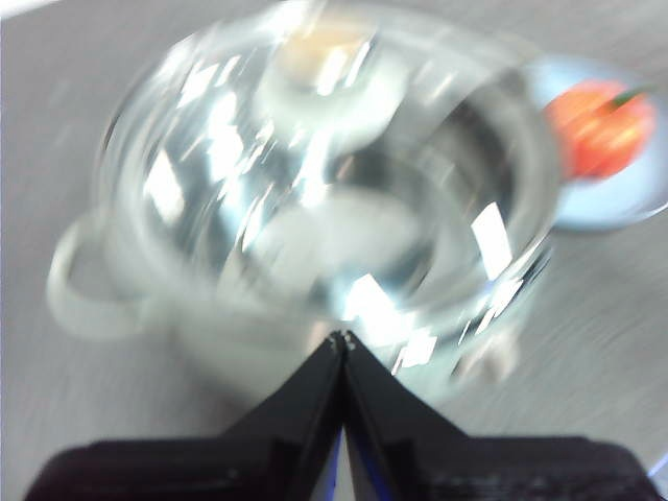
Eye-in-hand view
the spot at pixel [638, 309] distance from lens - 33.7 cm
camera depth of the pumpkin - 35.8 cm
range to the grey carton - No grey carton in view
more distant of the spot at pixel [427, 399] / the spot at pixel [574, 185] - The spot at pixel [574, 185]
